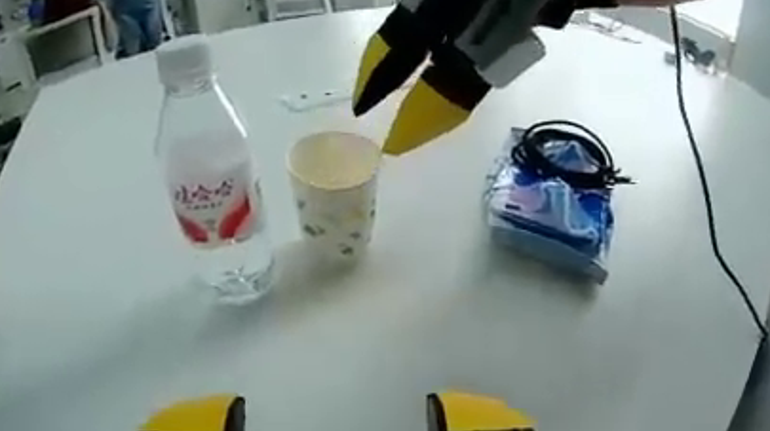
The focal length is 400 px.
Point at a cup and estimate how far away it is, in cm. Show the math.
Position in the image: (331, 164)
Opposite edges: (323, 257), (337, 131)
Size in the image = sqrt((337 - 323)^2 + (257 - 131)^2) = 127 px
True size ≈ 9.2 cm
Depth = focal length * true size / size in the image = 400 * 9.2 / 127 = 29.0 cm
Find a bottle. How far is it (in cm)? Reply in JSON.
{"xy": [204, 154], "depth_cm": 19.3}
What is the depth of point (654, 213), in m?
0.324
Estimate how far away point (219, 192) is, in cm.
20.6
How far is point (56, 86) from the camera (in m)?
0.768
